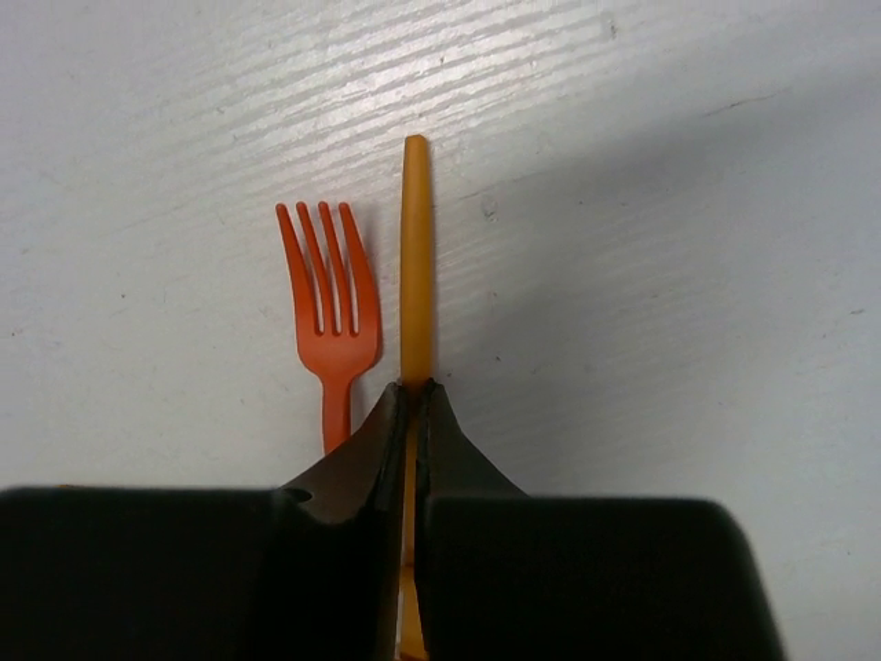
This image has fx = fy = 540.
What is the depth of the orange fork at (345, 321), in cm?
14.8
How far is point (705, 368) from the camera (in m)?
0.140
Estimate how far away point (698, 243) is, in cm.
13.0
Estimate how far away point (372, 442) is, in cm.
10.0
